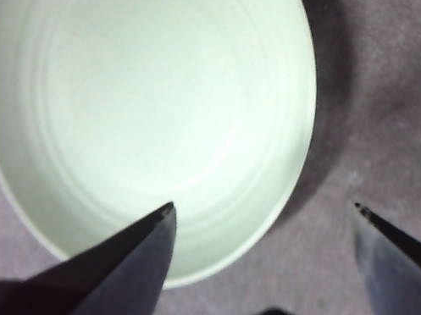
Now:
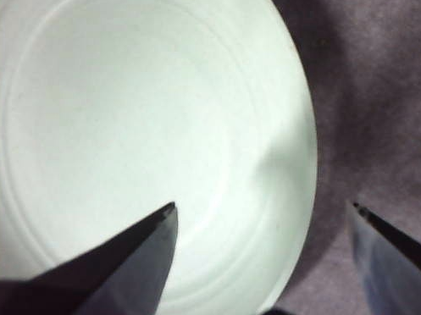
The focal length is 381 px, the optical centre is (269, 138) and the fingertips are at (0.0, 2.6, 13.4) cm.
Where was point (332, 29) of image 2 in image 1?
out of view
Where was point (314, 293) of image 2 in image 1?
[307, 221]
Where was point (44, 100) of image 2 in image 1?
[81, 51]
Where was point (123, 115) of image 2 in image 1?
[150, 66]
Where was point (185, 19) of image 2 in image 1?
out of view
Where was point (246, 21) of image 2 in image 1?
out of view
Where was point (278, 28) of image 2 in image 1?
out of view
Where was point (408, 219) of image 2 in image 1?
[389, 159]
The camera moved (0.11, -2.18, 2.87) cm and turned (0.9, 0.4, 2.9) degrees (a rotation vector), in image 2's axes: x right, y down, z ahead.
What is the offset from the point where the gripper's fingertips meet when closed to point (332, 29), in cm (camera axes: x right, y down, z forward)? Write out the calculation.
Same point in image 1: out of view, so can't triangulate
Depth by eye ≈ 14.8 cm
Right of the camera = (x − centre x) × depth ÷ focal length = (332 − 269) × 14.8 ÷ 381 = 2.4 cm
Down from the camera = (y − centre y) × depth ÷ focal length = (29 − 138) × 14.8 ÷ 381 = -4.2 cm
From the fingertips = (right, down, depth) − fingertips = (2.4, -4.2, 14.8) − (0.0, 2.6, 13.4) = (2.4, -6.8, 1.4) cm
Between the fingers? no
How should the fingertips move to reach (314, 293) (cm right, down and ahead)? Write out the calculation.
Same point in image 1: (307, 221)
Lens distortion: small
Corrected for the turn = (307, 221) rotated by (-0.9, -0.4, -2.9) degrees = (309, 225)
Shift in y = 225 − 293 = -68 px
Pixels from centre = 225 − 138 = 87 px
Depth = (focal length × move down − pixels from centre × move ahead) ÷ shift = (381 × (-2.18) − 87 × 2.87) ÷ (-68) = (-830.58 − 249.69) ÷ (-68) = -1080.27 ÷ (-68) = 15.9 cm
Right of the camera = (x − centre x) × depth ÷ focal length = (314 − 269) × 15.9 ÷ 381 = 1.9 cm
Down from the camera = (y − centre y) × depth ÷ focal length = (293 − 138) × 15.9 ÷ 381 = 6.5 cm
From the fingertips = (right, down, depth) − fingertips = (1.9, 6.5, 15.9) − (0.0, 2.6, 13.4) = (1.9, 3.9, 2.5) cm
Between the fingers? no
